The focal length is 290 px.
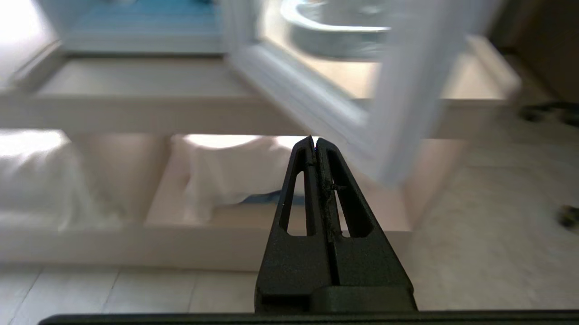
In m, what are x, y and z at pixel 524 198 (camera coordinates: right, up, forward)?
(1.099, -0.164, 1.354)

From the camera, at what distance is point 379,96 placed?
0.927 ft

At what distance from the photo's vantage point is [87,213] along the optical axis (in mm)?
880

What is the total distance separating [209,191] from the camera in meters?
0.87

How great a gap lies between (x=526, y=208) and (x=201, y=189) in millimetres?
1423

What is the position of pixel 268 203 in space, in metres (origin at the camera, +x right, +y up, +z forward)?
(-0.064, -0.125, 0.927)

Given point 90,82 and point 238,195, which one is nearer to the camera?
point 90,82

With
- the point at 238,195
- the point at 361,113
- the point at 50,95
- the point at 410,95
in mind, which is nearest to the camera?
the point at 410,95

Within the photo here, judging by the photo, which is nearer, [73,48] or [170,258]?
[73,48]

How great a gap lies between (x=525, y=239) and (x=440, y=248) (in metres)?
0.37

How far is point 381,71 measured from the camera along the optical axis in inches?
10.74

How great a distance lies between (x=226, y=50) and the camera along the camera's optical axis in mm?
517

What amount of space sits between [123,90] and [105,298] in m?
0.99

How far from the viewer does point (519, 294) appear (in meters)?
1.11

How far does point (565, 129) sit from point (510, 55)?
76.1cm

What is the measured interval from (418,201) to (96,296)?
1224 millimetres

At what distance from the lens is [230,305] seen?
3.630 ft

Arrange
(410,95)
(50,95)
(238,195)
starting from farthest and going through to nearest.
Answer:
(238,195)
(50,95)
(410,95)

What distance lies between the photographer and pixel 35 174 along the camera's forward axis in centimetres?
85.3

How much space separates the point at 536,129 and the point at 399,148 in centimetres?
183.8

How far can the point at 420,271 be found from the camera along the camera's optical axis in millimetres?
1164

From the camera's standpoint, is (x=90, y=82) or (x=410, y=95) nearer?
(x=410, y=95)

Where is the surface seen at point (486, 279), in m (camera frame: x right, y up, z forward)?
(0.776, -0.456, 1.141)
